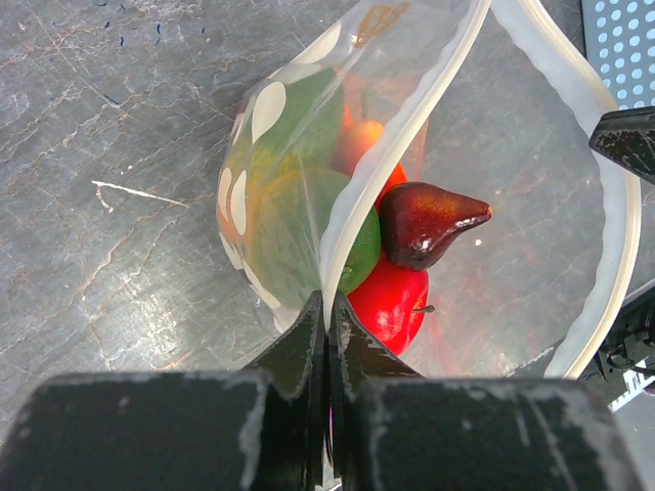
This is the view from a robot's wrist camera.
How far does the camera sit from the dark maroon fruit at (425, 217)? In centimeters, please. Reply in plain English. 20.6 centimetres or so.
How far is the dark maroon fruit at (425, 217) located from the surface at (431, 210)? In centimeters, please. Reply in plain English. 0.5 centimetres or so.
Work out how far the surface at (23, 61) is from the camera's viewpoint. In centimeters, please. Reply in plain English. Roughly 26.9 centimetres from the viewpoint.
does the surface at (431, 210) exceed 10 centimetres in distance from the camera Yes.
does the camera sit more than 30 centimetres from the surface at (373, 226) No.
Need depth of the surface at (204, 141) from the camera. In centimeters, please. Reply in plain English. Its depth is about 31.1 centimetres.
